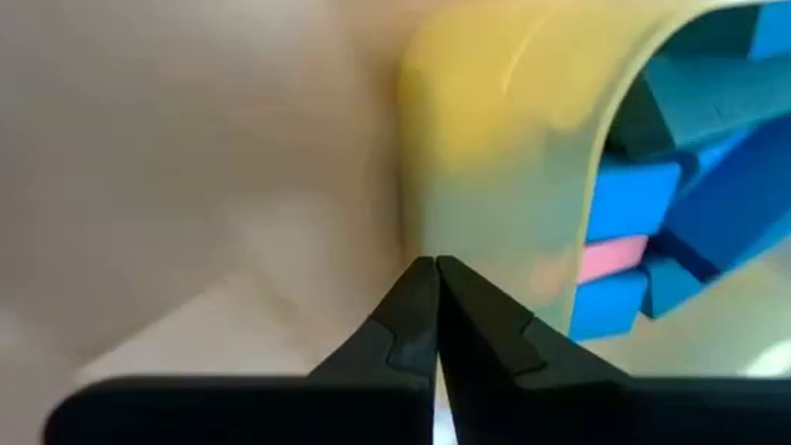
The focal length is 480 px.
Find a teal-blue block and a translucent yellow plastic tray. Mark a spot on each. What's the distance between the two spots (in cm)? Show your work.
Teal-blue block: pixel (698, 96), depth ≈ 11.6 cm
Translucent yellow plastic tray: pixel (522, 64), depth ≈ 9.4 cm
Difference across the image ≈ 5.0 cm
Depth difference = 11.6 - 9.4 = 2.2 cm
Straight-line distance = sqrt(difference across the image^2 + depth difference^2) = sqrt(5.0^2 + 2.2^2) = 5.5 cm
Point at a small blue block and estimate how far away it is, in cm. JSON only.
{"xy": [634, 192], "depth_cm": 12.7}
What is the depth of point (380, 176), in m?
0.130
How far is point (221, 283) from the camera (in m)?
0.121
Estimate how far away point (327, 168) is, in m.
0.122
